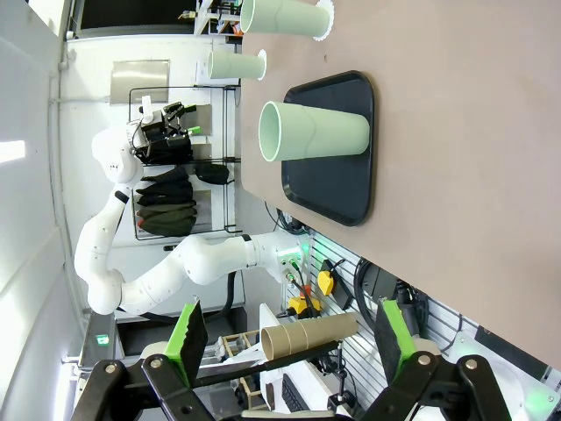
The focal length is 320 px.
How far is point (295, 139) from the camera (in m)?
0.42
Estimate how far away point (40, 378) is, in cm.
228.7
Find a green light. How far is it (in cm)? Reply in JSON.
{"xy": [102, 339], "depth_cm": 400.3}
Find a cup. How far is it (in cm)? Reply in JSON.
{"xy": [294, 132], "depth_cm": 41.1}
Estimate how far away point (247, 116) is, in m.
1.04
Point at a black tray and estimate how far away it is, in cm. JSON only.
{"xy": [331, 186], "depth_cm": 59.3}
